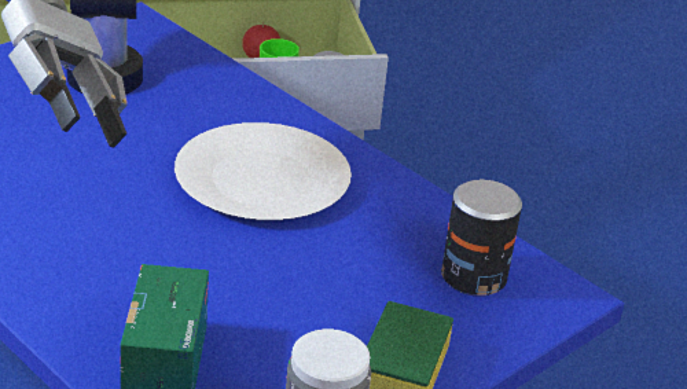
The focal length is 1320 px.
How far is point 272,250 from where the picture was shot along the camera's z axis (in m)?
1.49

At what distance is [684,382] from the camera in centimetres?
233.1

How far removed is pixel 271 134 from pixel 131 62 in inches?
8.97

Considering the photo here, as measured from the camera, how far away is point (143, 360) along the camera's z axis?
4.058ft

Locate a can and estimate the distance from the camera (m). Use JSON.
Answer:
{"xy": [481, 237], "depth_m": 1.408}

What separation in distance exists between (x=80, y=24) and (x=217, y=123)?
452 mm

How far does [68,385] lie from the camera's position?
4.216ft

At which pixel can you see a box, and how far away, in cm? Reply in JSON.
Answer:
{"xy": [164, 337], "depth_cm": 124.1}

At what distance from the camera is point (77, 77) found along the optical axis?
1.26 metres

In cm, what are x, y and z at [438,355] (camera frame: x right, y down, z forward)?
(9.4, 15.9, 131.2)

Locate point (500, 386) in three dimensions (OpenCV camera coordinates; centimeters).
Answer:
(16.0, 19.6, 135.2)

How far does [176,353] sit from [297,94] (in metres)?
1.07

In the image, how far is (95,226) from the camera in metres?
1.50

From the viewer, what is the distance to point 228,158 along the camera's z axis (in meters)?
1.64

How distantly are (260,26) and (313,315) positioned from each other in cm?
115.2

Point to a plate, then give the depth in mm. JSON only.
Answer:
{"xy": [263, 171], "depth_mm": 1620}

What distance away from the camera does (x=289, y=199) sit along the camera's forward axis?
157.3 centimetres
